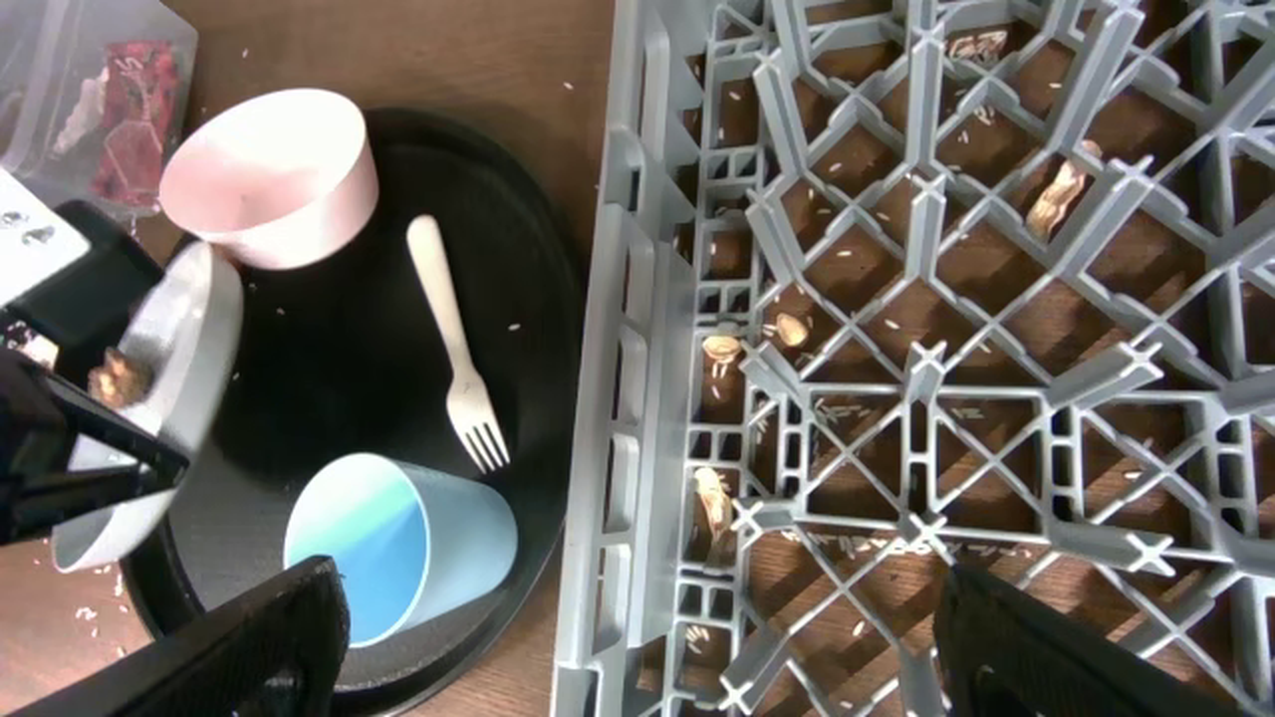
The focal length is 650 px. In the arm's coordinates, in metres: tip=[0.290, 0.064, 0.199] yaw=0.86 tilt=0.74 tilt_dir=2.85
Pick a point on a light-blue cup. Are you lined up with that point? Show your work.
Light-blue cup: at (365, 510)
Going straight down, the gripper lands at: (795, 541)
Error right in the picture: about -0.184 m
Error up in the picture: about 0.011 m
Picture right, in the arm's axes = (cos(yaw), sin(yaw)) = (cos(0.86), sin(0.86)) = (0.652, 0.758)
Picture up, in the arm's axes = (-sin(yaw), cos(yaw)) = (-0.758, 0.652)
Move = error right * picture right + error up * picture up = -0.184 * (0.652, 0.758) + 0.011 * (-0.758, 0.652) = (-0.128, -0.132) m
New position = tip + move = (0.290, 0.064) + (-0.128, -0.132) = (0.162, -0.068) m
Length of the move = sqrt((-0.128)^2 + (-0.132)^2) = 0.184 m
Lined up (within 0.02 m)? 0.184 >= 0.02, so no
